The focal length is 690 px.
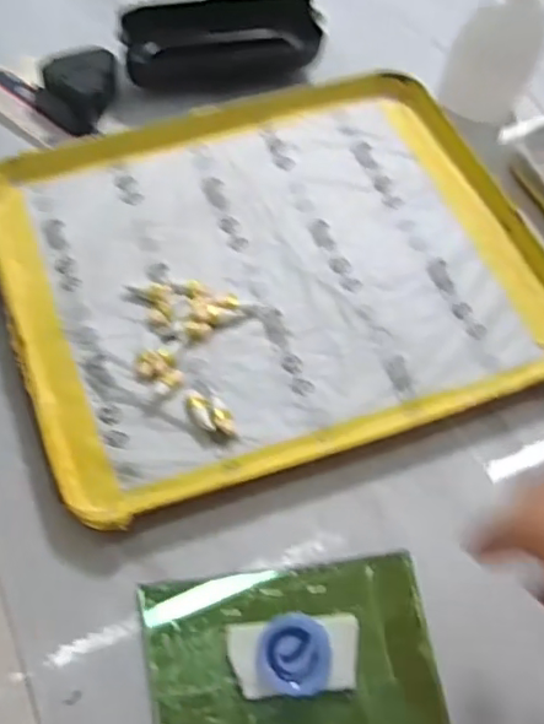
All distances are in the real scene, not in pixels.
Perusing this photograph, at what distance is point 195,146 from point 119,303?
105 millimetres

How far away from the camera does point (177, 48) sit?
1.302ft

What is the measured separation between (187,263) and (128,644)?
0.581ft

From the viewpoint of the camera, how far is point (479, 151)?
377 millimetres

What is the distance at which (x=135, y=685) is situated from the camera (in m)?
0.244

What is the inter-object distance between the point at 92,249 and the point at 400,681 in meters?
0.232

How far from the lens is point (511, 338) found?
329 mm

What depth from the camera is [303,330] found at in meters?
0.322

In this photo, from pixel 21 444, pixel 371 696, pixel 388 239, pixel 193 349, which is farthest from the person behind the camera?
pixel 388 239

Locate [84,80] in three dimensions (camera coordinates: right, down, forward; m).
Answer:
(-0.101, -0.150, 0.365)

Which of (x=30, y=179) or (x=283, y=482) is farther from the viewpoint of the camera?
(x=30, y=179)

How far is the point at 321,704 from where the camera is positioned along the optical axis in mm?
243

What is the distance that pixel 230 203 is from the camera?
14.05 inches

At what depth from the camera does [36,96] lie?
377 mm

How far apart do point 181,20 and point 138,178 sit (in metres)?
0.106

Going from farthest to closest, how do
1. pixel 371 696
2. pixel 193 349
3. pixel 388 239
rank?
1. pixel 388 239
2. pixel 193 349
3. pixel 371 696

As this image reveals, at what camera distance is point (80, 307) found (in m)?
0.316

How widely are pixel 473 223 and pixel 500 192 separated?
0.023 metres

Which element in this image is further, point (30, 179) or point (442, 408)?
point (30, 179)

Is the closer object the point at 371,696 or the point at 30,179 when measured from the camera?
the point at 371,696

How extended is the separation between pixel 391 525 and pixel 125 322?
0.481 ft

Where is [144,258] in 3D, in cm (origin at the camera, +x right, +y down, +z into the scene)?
(-6.4, -5.1, 33.6)

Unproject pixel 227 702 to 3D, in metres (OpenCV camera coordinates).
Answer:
(-0.016, 0.122, 0.242)
